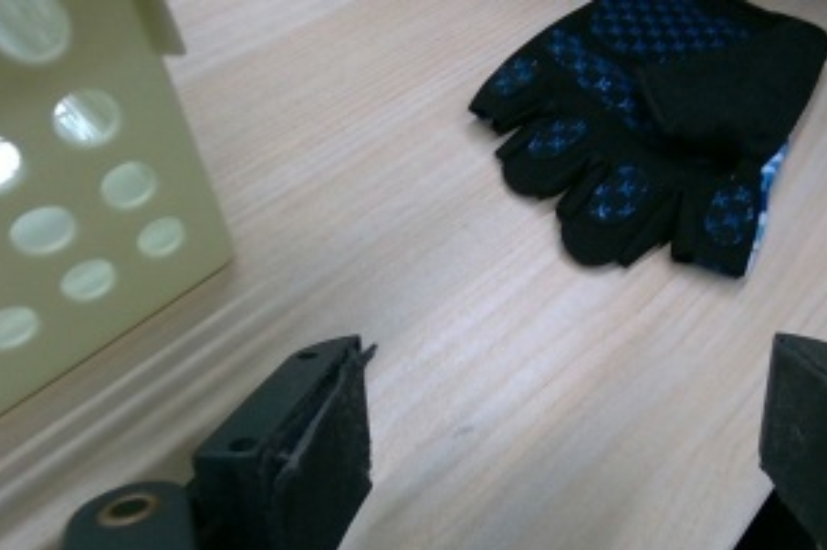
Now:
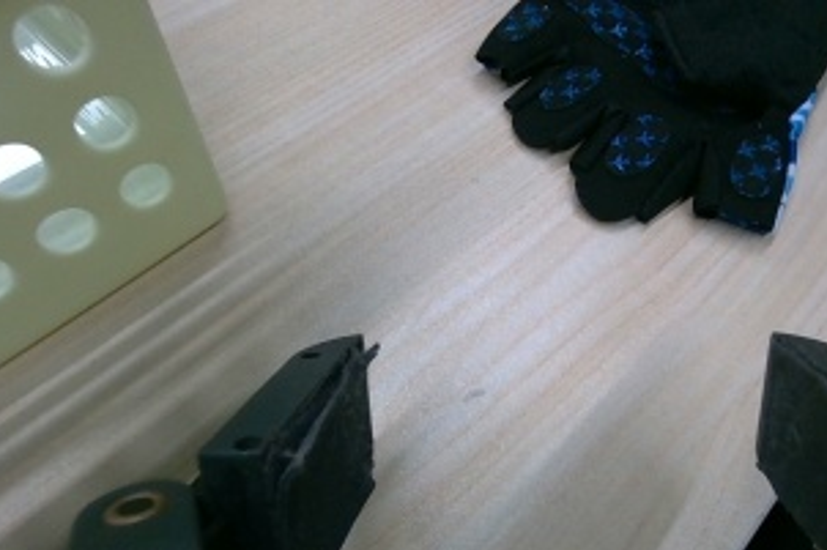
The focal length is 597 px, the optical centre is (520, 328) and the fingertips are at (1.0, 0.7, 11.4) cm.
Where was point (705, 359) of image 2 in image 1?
[679, 397]
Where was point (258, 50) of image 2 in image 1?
[264, 100]
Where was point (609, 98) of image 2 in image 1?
[593, 149]
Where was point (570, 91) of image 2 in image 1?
[557, 142]
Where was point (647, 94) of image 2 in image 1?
[629, 146]
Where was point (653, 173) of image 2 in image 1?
[633, 221]
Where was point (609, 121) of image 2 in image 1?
[593, 171]
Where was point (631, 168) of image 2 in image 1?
[612, 216]
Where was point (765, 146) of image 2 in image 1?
[737, 196]
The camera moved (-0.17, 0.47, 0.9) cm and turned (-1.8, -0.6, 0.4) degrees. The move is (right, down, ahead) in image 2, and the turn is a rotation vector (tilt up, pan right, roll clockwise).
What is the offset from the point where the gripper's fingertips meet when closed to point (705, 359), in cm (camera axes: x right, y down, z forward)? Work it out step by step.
Match in image 1: (679, 397)
Lens distortion: small
With the camera's turn undone = (679, 397) rotated by (1.8, 0.6, -0.4) degrees = (686, 377)
Parallax in x = 686 − 705 = -19 px
Pixels from centre = 686 − 520 = 166 px
Depth = (focal length × move right − pixels from centre × move ahead) / parallax = (597 × (-0.17) − 166 × 0.9) / (-19) = (-101.49 − 149.4) / (-19) = -250.89 / (-19) = 13.2 cm
Right of the camera = (x − centre x) × depth / focal length = (705 − 520) × 13.2 / 597 = 4.1 cm
Down from the camera = (y − centre y) × depth / focal length = (359 − 328) × 13.2 / 597 = 0.7 cm
Offset = (right, down, depth) − fingertips = (4.1, 0.7, 13.2) − (1.0, 0.7, 11.4) = (3.1, 0.0, 1.8) cm
Between the fingers? no
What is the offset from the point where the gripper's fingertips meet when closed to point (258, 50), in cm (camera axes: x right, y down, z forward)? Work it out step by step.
Match in image 1: (264, 100)
Lens distortion: small
With the camera's turn undone = (264, 100) rotated by (1.8, 0.6, -0.4) degrees = (267, 81)
Parallax in y = 81 − 50 = 31 px
Pixels from centre = 81 − 328 = -247 px
Depth = (focal length × move down − pixels from centre × move ahead) / parallax = (597 × 0.47 − (-247) × 0.9) / 31 = (280.59 − (-222.3)) / 31 = 502.89 / 31 = 16.2 cm
Right of the camera = (x − centre x) × depth / focal length = (258 − 520) × 16.2 / 597 = -7.1 cm
Down from the camera = (y − centre y) × depth / focal length = (50 − 328) × 16.2 / 597 = -7.5 cm
Offset = (right, down, depth) − fingertips = (-7.1, -7.5, 16.2) − (1.0, 0.7, 11.4) = (-8.1, -8.2, 4.8) cm
Between the fingers? no
